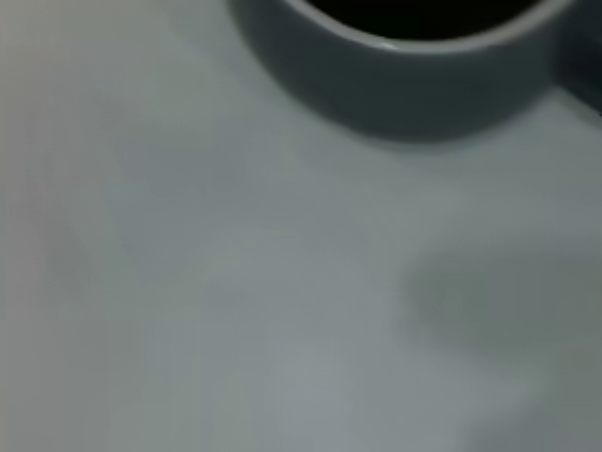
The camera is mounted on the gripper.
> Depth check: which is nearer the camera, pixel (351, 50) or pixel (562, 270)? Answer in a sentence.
It's pixel (351, 50).
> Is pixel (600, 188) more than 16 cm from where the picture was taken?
Yes.
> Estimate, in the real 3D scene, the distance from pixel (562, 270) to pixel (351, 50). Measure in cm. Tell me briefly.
Roughly 11 cm in a straight line.
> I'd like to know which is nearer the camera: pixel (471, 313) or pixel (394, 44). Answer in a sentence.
It's pixel (394, 44).
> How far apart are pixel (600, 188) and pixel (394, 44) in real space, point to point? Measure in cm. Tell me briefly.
11 cm or so.
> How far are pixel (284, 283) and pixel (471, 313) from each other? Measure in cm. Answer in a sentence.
That's roughly 5 cm.
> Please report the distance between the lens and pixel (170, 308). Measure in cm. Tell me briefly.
Close to 35 cm.
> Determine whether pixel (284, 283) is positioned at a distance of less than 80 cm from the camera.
Yes.
